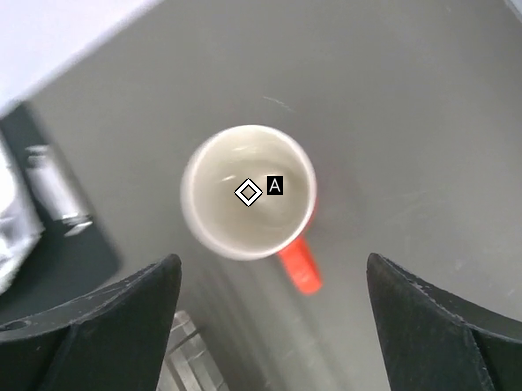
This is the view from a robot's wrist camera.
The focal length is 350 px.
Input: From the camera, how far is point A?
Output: 317 mm
